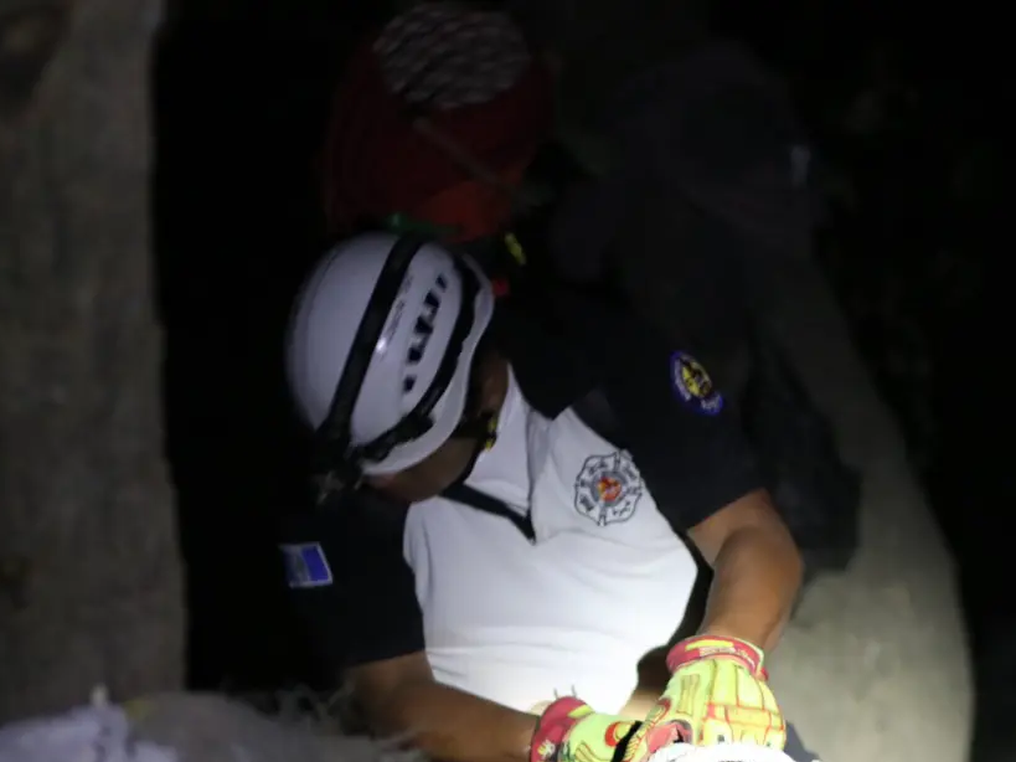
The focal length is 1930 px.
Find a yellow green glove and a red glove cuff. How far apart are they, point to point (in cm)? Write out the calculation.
Yellow green glove: pixel (708, 701), depth: about 207.6 cm
Red glove cuff: pixel (717, 648), depth: about 211.9 cm
Difference across the image: about 5.6 cm
Depth difference = 211.9 - 207.6 = 4.3 cm
Distance = sqrt(difference across the image^2 + depth difference^2) = sqrt(5.6^2 + 4.3^2) = 7.1 cm
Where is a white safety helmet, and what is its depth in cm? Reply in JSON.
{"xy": [385, 351], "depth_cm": 212.6}
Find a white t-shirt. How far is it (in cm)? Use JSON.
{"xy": [540, 528], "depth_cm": 226.9}
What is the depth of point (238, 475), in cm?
267.8
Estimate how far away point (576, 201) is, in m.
2.709
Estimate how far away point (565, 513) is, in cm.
226.8
